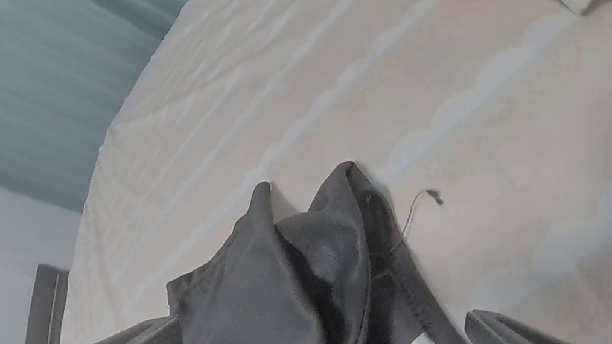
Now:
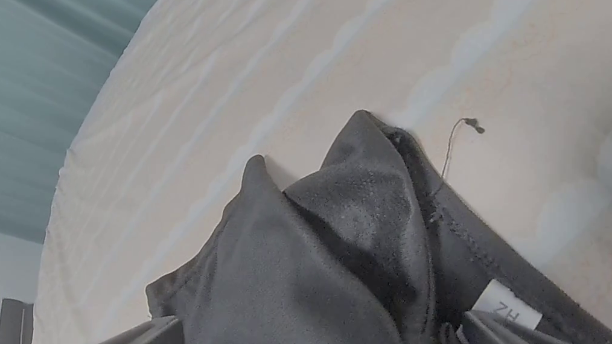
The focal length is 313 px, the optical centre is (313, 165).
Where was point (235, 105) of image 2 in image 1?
[253, 126]
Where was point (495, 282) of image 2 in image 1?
[424, 336]
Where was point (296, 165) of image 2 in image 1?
[295, 198]
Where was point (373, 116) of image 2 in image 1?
[357, 168]
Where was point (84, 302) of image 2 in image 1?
[115, 280]
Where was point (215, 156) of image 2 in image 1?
[233, 172]
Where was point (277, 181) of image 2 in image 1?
[275, 212]
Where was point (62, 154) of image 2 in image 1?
[102, 130]
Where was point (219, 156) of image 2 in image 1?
[236, 172]
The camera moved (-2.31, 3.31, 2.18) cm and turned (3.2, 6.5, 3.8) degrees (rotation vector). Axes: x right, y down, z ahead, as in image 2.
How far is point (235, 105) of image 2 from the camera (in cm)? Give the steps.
Match in image 1: (253, 126)
Lens distortion: small
Corrected for the turn = (253, 126) rotated by (-3.2, -6.5, -3.8) degrees = (214, 148)
Parallax in y = 148 − 105 = 43 px
Pixels from centre = 148 − 165 = -17 px
Depth = (focal length × move down − pixels from centre × move ahead) ÷ parallax = (313 × 3.31 − (-17) × 2.18) ÷ 43 = (1036.03 − (-37.06)) ÷ 43 = 1073.09 ÷ 43 = 25.0 cm
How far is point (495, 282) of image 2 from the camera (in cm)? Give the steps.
Match in image 1: (424, 336)
Lens distortion: too large to triangulate
Depth by eye ≈ 9.0 cm
